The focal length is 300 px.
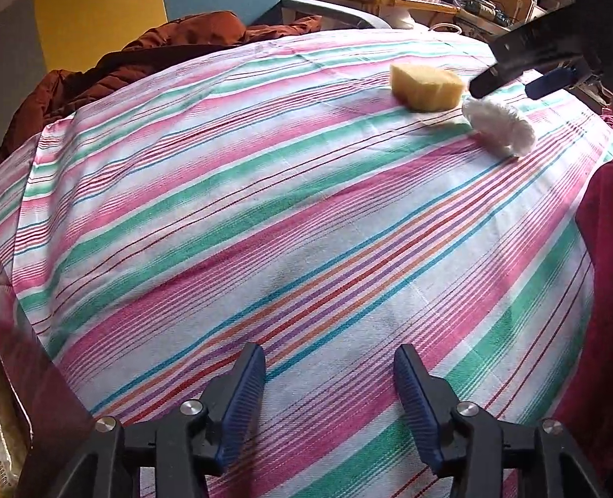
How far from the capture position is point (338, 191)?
7.36 inches

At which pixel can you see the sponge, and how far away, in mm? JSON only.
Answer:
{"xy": [427, 85], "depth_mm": 235}

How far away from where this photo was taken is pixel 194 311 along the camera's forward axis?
0.454 feet

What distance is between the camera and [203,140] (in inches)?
8.90

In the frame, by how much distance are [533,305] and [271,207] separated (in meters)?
0.166

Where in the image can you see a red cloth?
(611, 253)

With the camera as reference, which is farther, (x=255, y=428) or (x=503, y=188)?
(x=503, y=188)

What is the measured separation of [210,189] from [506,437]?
0.199 metres

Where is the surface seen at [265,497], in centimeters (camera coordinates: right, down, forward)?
(-1.8, 9.6, 8.8)

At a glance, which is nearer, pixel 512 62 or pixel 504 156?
pixel 512 62

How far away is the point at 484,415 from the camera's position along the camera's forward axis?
6.4 centimetres

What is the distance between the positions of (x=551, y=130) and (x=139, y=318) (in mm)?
461

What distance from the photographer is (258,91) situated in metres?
0.279

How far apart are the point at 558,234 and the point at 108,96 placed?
519 millimetres

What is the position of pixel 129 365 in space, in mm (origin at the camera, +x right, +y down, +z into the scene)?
(-86, 54, 120)

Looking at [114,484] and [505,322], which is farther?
[505,322]

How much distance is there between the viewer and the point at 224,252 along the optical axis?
0.521ft

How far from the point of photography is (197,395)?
0.372 ft

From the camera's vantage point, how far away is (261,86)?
0.936 feet
